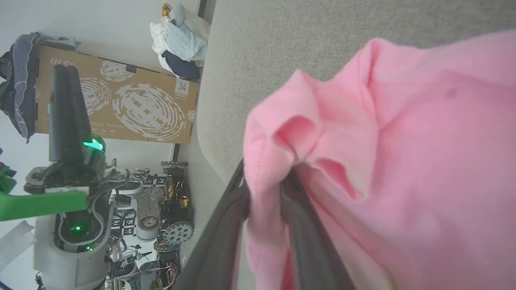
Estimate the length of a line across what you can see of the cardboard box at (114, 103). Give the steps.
Real size ≈ 48.3 cm
Opposite edges: (112, 138), (118, 63)
Size in the image = √((118 - 112)² + (138 - 63)²) = 75 px
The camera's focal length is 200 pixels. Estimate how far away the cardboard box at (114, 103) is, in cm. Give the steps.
Depth = focal length × real size / size in the image = 200 × 48.3 / 75 = 128.8 cm
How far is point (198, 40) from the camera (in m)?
1.19
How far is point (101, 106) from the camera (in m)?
1.22
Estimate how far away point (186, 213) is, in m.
1.44
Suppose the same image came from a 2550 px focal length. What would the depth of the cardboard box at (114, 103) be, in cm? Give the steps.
Depth = focal length × real size / size in the image = 2550 × 48.3 / 75 = 1642.2 cm
